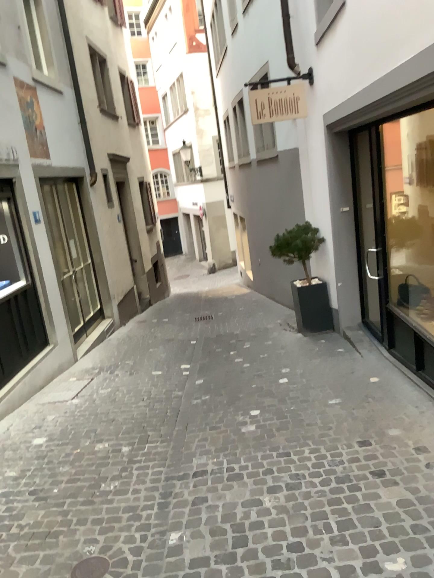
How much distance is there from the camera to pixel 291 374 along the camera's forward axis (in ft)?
15.9

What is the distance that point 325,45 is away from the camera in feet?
15.9

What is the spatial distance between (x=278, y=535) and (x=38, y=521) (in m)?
1.39

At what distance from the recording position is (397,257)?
4832mm

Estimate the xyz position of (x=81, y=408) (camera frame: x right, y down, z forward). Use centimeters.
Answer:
(-132, 118, 469)

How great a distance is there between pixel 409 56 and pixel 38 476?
142 inches

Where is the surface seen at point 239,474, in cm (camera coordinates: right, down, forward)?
(14, 117, 303)

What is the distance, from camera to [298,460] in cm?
308

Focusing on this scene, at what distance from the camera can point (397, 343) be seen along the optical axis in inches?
184

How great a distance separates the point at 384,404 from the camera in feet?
12.3

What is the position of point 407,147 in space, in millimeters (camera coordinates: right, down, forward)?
(1788, -1331, 4578)

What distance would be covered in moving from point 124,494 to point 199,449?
26.2 inches

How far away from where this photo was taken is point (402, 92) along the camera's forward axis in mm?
3287

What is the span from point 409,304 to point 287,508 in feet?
8.81

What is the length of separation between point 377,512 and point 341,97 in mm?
3620

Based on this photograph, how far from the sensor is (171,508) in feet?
9.12

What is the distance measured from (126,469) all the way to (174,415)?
95 centimetres

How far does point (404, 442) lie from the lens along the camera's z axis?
3.10m
